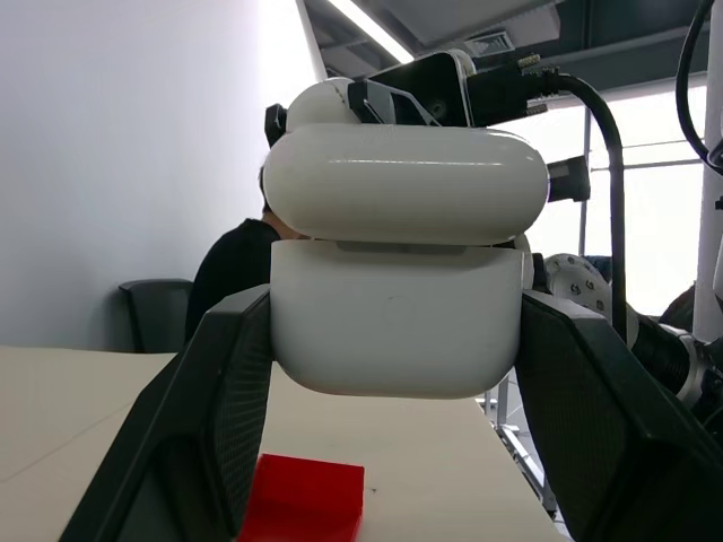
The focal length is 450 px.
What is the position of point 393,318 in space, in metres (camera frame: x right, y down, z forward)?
(0.006, 0.009, 0.084)

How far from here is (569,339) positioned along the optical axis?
0.072m

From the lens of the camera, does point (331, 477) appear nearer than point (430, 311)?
No

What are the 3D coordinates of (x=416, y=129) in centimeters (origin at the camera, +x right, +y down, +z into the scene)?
(1.0, -2.6, 7.9)

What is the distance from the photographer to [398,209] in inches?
2.98

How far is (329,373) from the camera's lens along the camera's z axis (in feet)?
0.284

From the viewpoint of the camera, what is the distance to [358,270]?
0.280 feet

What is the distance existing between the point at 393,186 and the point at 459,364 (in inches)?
1.40

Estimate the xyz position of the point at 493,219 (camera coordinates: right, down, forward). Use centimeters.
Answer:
(2.3, -0.9, 7.6)

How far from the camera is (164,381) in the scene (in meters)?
0.065

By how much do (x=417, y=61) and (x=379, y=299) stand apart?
0.455ft

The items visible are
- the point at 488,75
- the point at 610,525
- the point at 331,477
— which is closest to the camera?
the point at 610,525

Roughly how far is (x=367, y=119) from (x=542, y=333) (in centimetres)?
7.5

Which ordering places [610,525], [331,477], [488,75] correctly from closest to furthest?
[610,525]
[488,75]
[331,477]

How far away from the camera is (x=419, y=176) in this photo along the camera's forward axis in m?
0.074

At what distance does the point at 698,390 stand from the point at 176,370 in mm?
331

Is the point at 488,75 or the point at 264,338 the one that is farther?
the point at 488,75

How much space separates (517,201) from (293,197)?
38 mm

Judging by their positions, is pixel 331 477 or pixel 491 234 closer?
pixel 491 234

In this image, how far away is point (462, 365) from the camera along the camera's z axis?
0.275ft

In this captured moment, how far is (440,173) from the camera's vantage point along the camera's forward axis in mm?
74

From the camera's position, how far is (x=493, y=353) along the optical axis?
0.084 m
